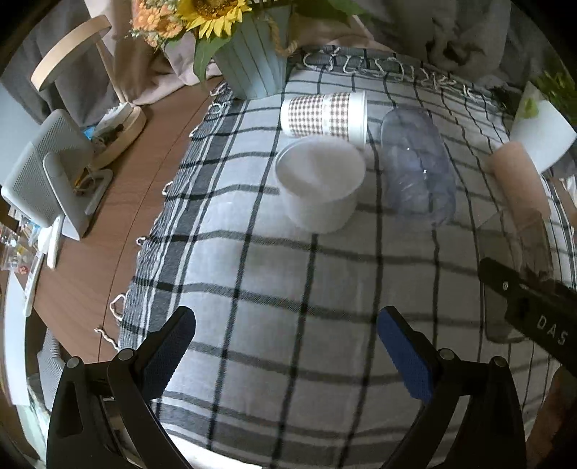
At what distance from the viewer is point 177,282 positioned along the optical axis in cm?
19.5

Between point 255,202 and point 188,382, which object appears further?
point 255,202

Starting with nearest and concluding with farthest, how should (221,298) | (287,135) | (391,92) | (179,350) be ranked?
(179,350)
(221,298)
(287,135)
(391,92)

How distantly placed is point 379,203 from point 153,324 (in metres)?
0.255

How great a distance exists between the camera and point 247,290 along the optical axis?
7.29 inches

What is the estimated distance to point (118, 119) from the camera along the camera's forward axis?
306mm

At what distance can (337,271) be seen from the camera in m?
0.182

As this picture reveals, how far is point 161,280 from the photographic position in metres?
0.198

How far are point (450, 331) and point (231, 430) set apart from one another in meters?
0.209

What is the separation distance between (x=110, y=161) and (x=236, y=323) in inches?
15.70

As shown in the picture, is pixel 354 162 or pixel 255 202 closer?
pixel 354 162

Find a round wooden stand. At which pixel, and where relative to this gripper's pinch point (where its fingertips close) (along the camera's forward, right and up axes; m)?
(128, 139), offset (0.182, -0.303, 0.240)

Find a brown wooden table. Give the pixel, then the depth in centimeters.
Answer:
(108, 231), 24.7 centimeters

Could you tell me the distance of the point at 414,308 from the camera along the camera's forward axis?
0.160 m

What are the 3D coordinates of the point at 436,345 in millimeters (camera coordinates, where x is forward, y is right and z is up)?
(144, 130, -86)

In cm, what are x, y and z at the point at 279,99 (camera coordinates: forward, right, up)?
(29.7, -0.9, 23.1)

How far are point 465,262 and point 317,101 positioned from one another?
0.224m

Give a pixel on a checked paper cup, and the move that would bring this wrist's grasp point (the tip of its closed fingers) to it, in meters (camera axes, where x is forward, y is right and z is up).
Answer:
[325,114], offset (0.064, 0.041, 0.168)

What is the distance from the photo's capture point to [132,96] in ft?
1.221

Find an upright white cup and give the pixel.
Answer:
(321, 184)

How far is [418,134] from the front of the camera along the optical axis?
0.507ft
